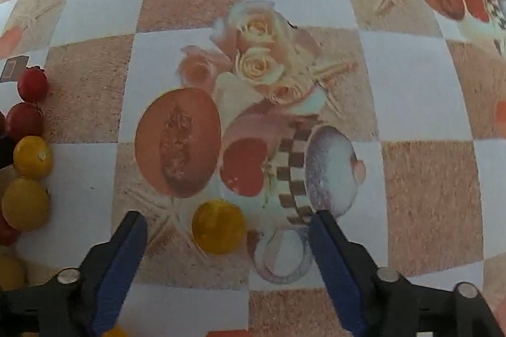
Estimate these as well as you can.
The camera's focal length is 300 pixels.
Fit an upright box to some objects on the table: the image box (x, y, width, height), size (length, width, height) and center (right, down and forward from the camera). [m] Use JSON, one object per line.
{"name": "red cherry tomato", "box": [17, 67, 32, 35], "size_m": [0.018, 0.018, 0.015], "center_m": [-0.123, -0.044, 0.134]}

